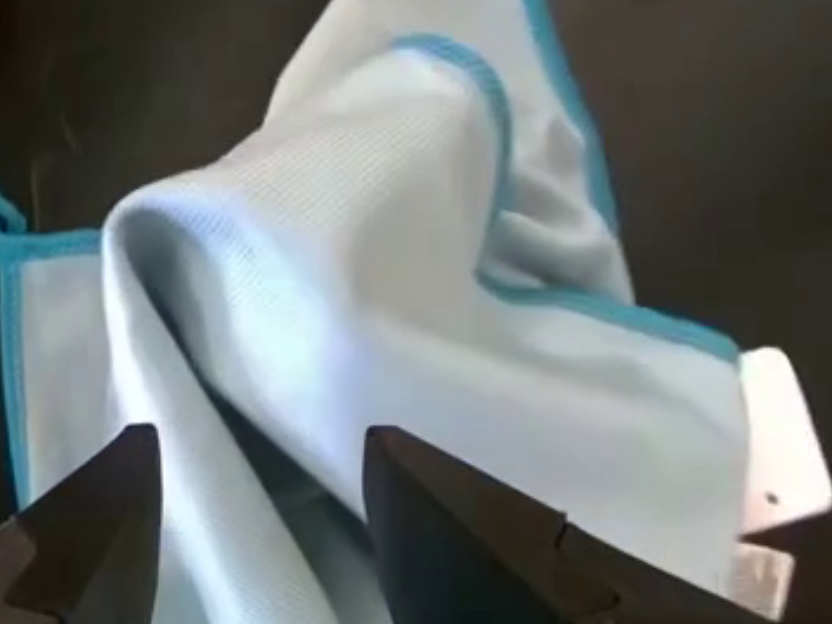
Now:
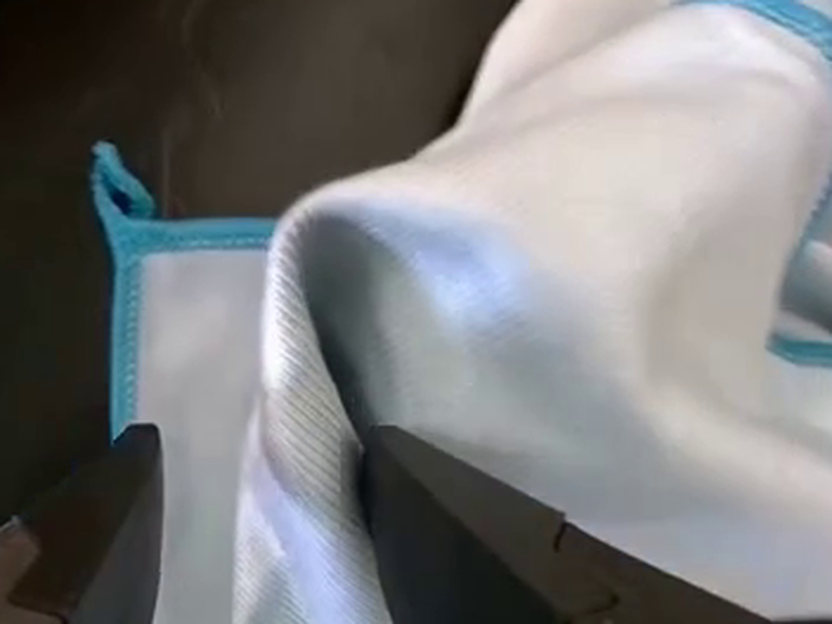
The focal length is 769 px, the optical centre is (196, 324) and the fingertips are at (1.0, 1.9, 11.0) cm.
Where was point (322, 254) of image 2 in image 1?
[141, 239]
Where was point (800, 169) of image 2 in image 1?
[471, 161]
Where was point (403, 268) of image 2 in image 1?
[201, 247]
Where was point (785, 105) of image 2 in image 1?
[455, 117]
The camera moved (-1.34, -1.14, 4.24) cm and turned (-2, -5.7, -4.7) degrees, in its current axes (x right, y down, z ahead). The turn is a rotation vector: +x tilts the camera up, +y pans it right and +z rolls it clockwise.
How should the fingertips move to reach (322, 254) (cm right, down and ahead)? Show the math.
Match in image 1: (141, 239)
Lens distortion: small
Without the rotation = (141, 239) rotated by (2, 5.7, 4.7) degrees = (226, 211)
Parallax in x = 226 - 322 = -96 px
Pixels from centre = 226 - 196 = 30 px
Depth = (focal length · move right - pixels from centre · move ahead) / parallax = (769 · (-1.34) - 30 · 4.24) / (-96) = (-1030.46 - 127.2) / (-96) = -1157.66 / (-96) = 12.1 cm
Right of the camera = (x - centre x) · depth / focal length = (322 - 196) · 12.1 / 769 = 2.0 cm
Down from the camera = (y - centre y) · depth / focal length = (254 - 324) · 12.1 / 769 = -1.1 cm
Offset = (right, down, depth) - fingertips = (2.0, -1.1, 12.1) - (1.0, 1.9, 11.0) = (1.0, -3.0, 1.1) cm
Between the fingers? no
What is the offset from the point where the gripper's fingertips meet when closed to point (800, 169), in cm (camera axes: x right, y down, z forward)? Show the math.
Match in image 1: (471, 161)
Lens distortion: small
Without the rotation = (471, 161) rotated by (2, 5.7, 4.7) degrees = (578, 153)
Parallax in x = 578 - 800 = -222 px
Pixels from centre = 578 - 196 = 382 px
Depth = (focal length · move right - pixels from centre · move ahead) / parallax = (769 · (-1.34) - 382 · 4.24) / (-222) = (-1030.46 - 1619.68) / (-222) = -2650.14 / (-222) = 11.9 cm
Right of the camera ≈ 9.5 cm
Down from the camera ≈ -2.4 cm
Offset = (right, down, depth) - fingertips = (9.5, -2.4, 11.9) - (1.0, 1.9, 11.0) = (8.5, -4.3, 0.9) cm
Between the fingers? no
